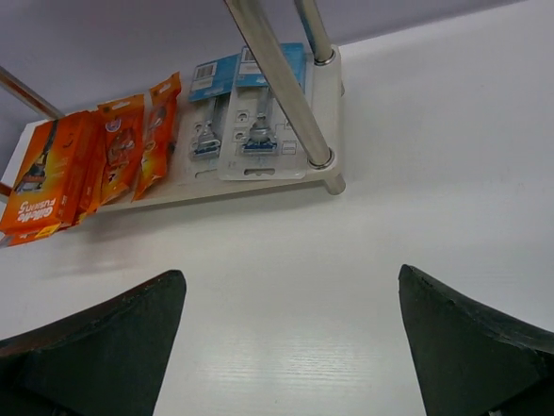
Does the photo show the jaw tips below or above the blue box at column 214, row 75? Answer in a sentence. The jaw tips appear below the blue box at column 214, row 75 in the photo.
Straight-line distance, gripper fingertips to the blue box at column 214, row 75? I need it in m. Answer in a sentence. I estimate 0.433 metres.
